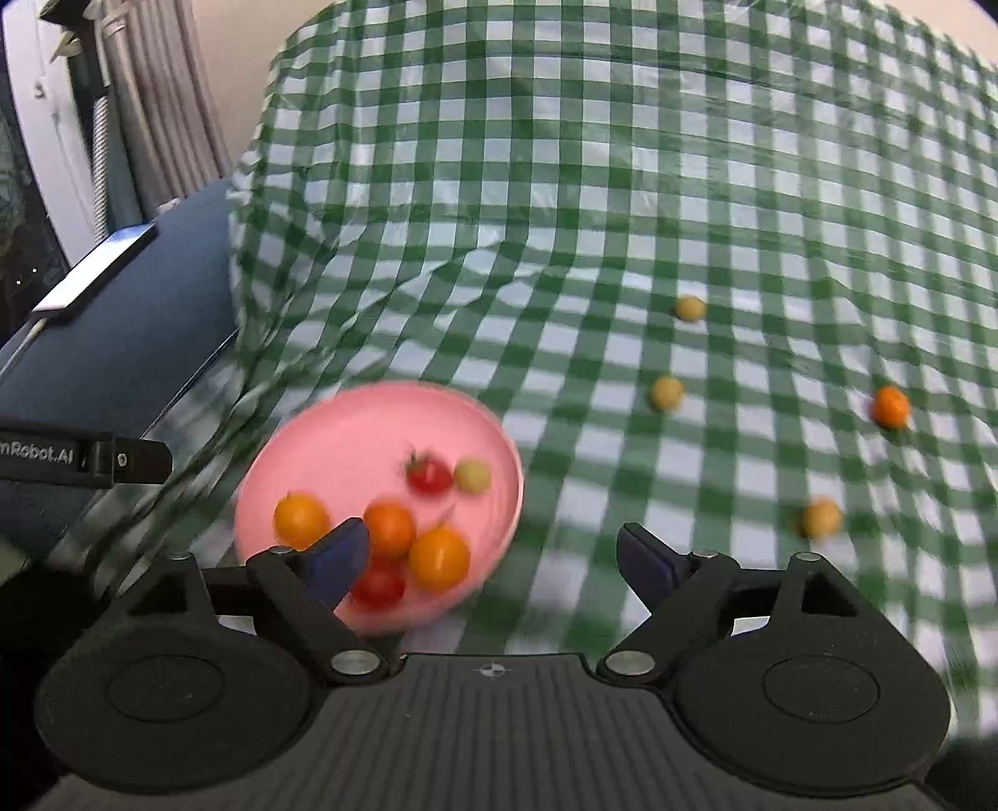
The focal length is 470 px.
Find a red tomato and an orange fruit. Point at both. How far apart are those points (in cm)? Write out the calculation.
Red tomato: pixel (429, 476), depth ≈ 30.6 cm
Orange fruit: pixel (891, 407), depth ≈ 30.1 cm
Gap across the image ≈ 39.7 cm
Depth gap = 30.6 - 30.1 = 0.5 cm
Distance = sqrt(gap across the image^2 + depth gap^2) = sqrt(39.7^2 + 0.5^2) = 39.7 cm
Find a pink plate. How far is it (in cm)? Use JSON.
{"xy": [375, 431], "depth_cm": 35.5}
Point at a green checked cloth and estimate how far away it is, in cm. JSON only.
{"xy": [562, 188], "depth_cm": 51.8}
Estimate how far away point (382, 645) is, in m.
0.244
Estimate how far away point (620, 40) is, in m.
0.424
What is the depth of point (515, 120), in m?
0.499
